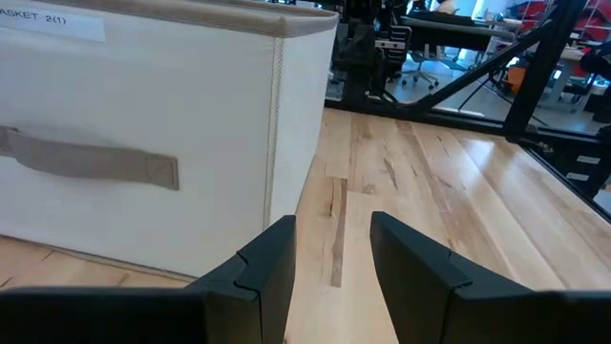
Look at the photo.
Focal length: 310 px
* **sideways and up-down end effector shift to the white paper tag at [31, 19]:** left 6.8 inches, then up 3.1 inches
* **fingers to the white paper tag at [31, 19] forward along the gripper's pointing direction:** 4.0 inches
